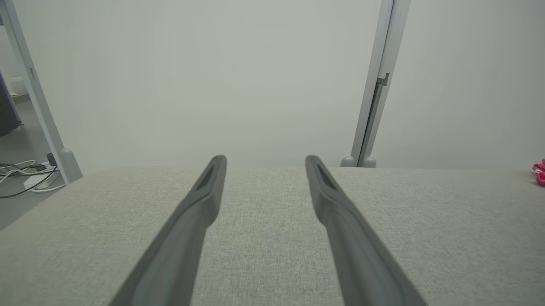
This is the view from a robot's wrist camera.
pixel 253,109 depth (from camera): 63 cm.
pixel 380,198/pixel 46,88 closer to camera: Pixel 380,198.
farther from lens, pixel 345,109 or pixel 442,185: Pixel 345,109.
est. distance pixel 345,109 to pixel 219,124: 39 cm.
pixel 156,107 depth from viewpoint: 64 cm.
Euclidean distance pixel 156,107 to pixel 46,88: 37 cm.
